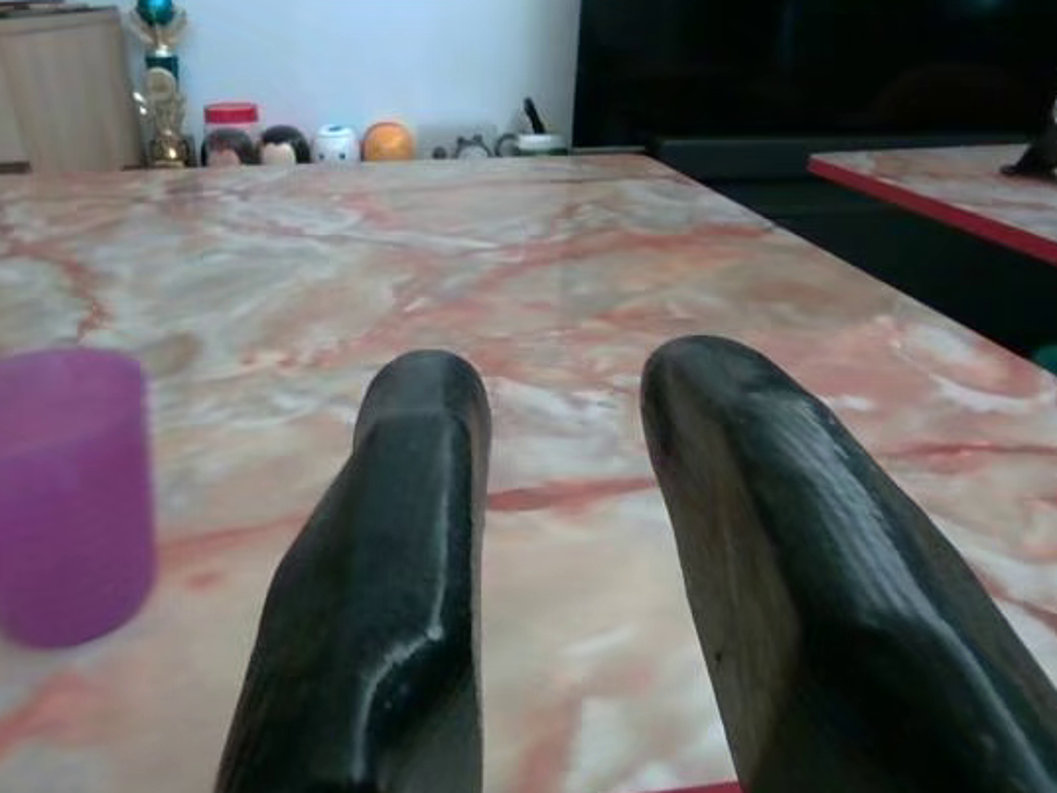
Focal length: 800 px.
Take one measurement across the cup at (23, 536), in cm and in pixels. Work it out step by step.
True size ≈ 9.7 cm
Endpoints: (11, 358), (31, 644)
Apparent size = √((31 - 11)² + (644 - 358)²) = 287 px
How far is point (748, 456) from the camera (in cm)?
7.1
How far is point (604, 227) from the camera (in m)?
0.72
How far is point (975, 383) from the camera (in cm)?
44.1
